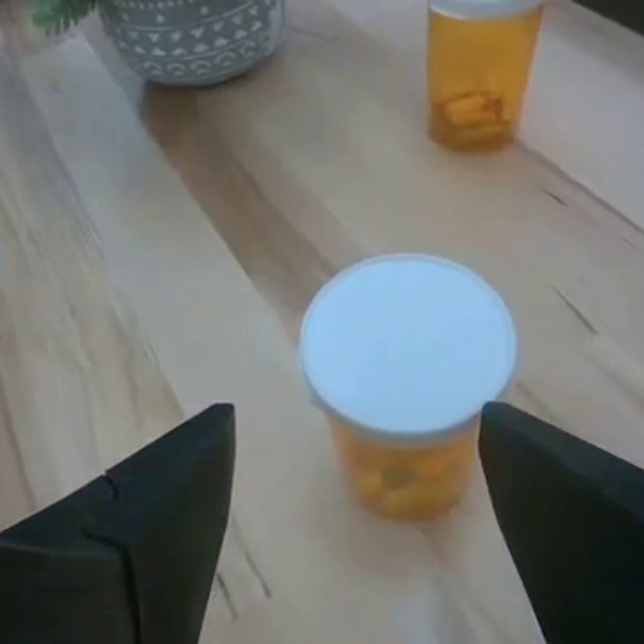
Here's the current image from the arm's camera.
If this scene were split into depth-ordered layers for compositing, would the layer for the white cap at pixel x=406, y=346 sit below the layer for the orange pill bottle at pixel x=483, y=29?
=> No
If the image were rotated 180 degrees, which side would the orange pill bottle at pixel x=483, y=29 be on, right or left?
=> Left
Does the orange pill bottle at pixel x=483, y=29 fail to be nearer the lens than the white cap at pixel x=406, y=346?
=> Yes
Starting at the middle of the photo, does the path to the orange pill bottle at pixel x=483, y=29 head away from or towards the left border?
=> Away from
